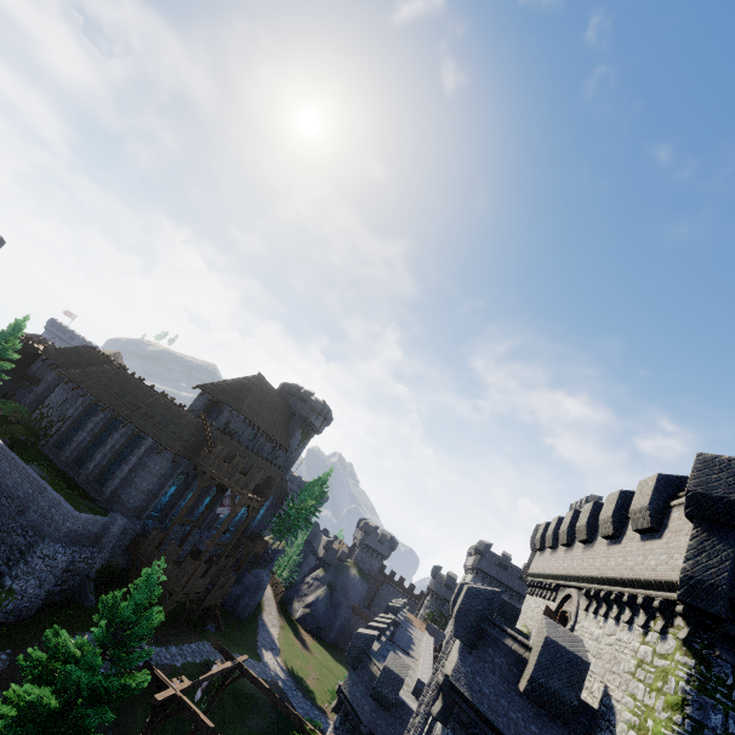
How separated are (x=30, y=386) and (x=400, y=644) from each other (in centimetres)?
4602

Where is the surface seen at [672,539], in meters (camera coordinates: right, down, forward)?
(8.80, 4.98, 11.07)

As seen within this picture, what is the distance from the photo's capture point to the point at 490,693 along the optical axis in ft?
41.8

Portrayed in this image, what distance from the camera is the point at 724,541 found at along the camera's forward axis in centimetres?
924

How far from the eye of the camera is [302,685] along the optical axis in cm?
4124

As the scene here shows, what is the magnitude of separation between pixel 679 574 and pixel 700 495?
207 cm

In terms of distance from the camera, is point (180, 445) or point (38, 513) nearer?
point (38, 513)

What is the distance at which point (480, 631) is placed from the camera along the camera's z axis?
1419 cm

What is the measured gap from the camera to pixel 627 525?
14453mm

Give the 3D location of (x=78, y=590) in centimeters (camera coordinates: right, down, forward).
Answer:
(-2004, 1548, 2695)

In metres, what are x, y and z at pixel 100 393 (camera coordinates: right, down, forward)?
(-24.42, 2.46, 35.65)

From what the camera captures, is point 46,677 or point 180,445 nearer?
point 46,677

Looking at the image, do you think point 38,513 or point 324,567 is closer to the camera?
point 38,513

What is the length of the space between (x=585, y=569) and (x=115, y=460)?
3438cm

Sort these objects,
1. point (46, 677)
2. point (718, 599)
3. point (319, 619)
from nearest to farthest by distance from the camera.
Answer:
point (718, 599) → point (46, 677) → point (319, 619)

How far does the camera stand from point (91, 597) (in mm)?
26699

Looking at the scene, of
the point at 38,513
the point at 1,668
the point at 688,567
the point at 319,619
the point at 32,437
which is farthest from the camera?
the point at 319,619

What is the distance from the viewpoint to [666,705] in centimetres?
888

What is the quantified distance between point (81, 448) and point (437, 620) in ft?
167

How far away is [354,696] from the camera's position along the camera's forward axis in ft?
75.2

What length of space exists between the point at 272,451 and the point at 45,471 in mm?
26424

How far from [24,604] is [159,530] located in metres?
11.0

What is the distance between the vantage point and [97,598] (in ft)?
91.3
